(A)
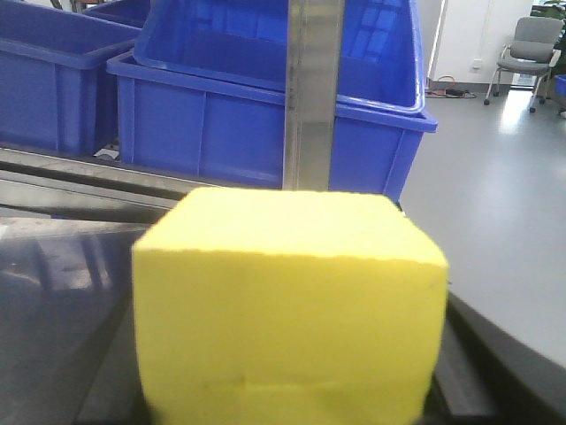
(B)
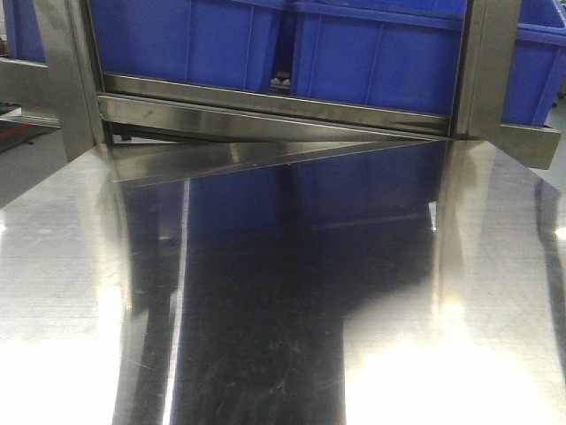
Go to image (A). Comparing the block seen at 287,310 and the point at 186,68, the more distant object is the point at 186,68.
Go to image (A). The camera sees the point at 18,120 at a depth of 65 centimeters.
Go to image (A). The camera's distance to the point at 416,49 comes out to 70 centimeters.
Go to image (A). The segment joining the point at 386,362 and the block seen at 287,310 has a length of 2 centimeters.
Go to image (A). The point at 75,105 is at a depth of 64 centimeters.
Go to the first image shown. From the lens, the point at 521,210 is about 242 centimeters away.
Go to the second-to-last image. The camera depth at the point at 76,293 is 48 centimeters.
